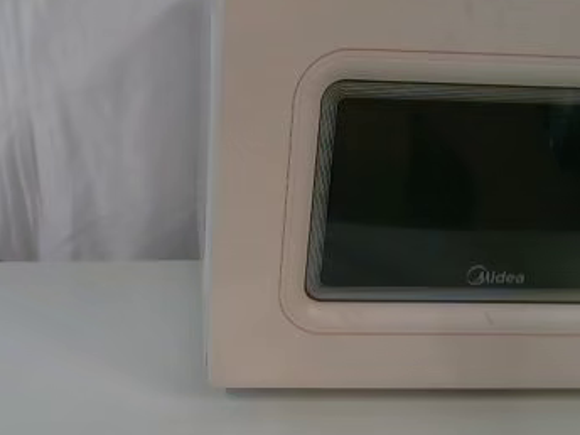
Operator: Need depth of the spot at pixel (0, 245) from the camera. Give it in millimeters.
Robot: 654 mm
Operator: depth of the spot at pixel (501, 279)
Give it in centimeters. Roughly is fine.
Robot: 42 cm
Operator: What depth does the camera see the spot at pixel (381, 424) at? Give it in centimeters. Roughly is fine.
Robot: 40 cm
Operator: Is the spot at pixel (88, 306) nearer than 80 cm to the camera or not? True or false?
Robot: True
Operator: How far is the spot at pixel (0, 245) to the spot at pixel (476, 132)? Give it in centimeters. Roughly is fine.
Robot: 49 cm
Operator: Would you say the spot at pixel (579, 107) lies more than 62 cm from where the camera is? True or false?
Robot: False
